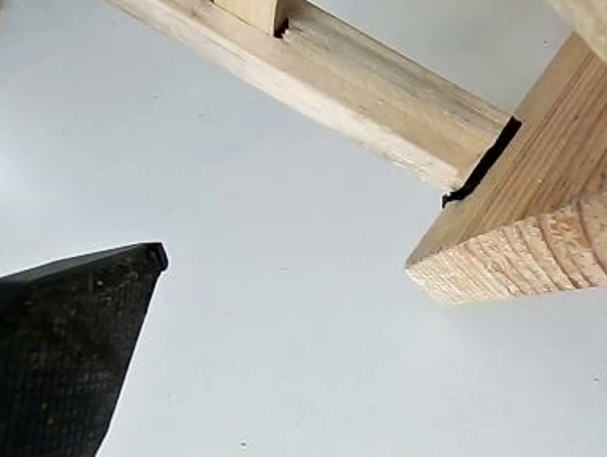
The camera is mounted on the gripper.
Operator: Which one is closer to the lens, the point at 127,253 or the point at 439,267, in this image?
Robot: The point at 127,253
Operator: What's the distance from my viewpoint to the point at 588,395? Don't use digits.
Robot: Six inches
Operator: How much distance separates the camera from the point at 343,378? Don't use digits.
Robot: Eight inches
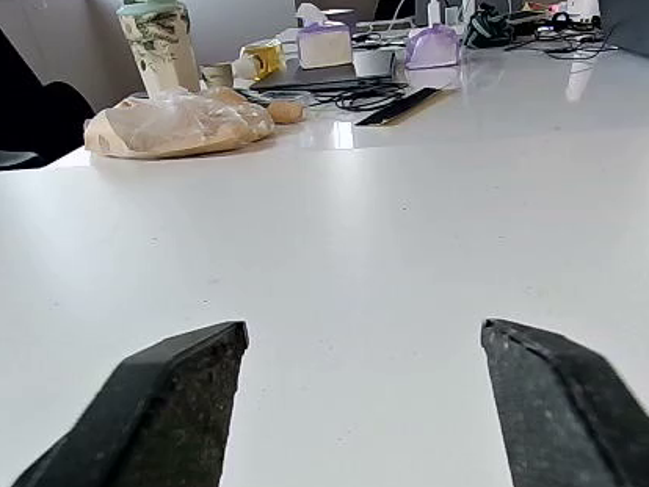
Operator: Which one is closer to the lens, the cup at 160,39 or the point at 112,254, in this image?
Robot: The point at 112,254
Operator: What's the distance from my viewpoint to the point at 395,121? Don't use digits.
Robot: Twenty-six inches
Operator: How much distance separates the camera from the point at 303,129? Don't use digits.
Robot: Twenty-six inches
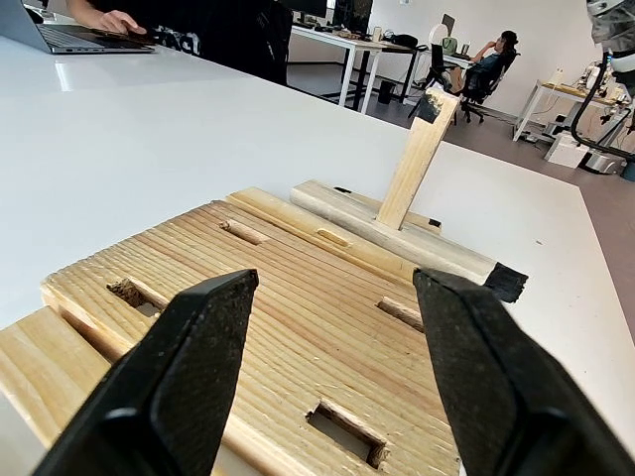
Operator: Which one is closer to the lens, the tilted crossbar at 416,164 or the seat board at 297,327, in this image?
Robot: The seat board
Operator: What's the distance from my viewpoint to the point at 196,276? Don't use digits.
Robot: Seven inches
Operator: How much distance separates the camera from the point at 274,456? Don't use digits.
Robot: Five inches
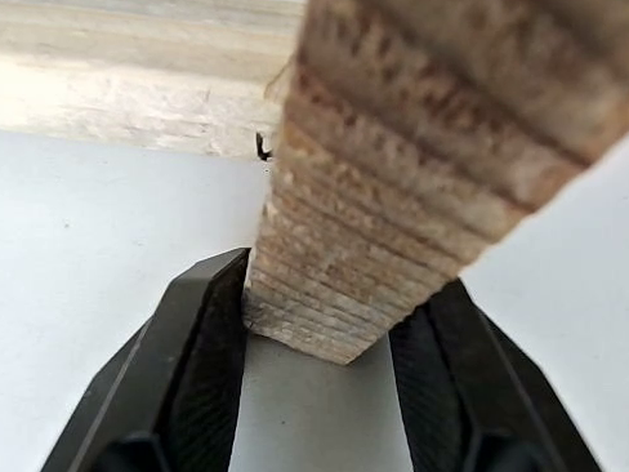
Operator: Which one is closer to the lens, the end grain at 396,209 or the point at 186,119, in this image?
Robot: The end grain at 396,209
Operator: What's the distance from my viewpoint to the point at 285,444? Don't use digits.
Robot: Three inches
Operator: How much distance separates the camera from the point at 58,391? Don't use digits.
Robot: Three inches
